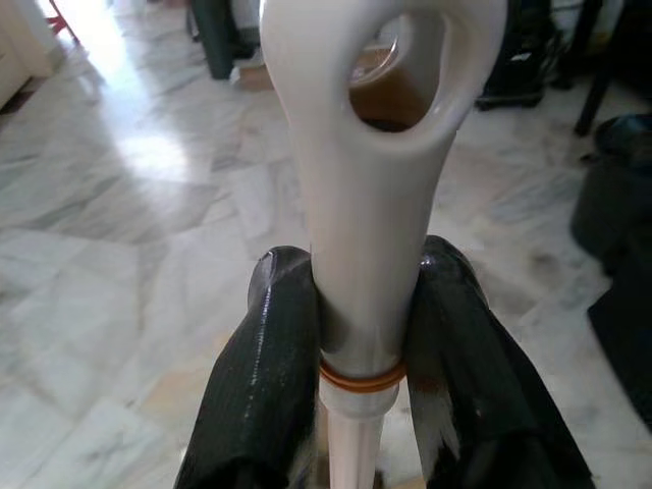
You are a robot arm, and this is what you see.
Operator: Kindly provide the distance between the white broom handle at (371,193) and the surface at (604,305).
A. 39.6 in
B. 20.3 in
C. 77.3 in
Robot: A
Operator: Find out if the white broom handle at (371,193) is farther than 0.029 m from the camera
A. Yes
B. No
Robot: A
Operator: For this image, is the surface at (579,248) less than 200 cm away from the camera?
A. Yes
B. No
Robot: A
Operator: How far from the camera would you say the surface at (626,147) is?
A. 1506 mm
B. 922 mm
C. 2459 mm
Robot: B
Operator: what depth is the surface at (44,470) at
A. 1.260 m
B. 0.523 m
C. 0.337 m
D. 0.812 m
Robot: D
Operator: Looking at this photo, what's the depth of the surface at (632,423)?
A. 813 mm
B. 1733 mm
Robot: A
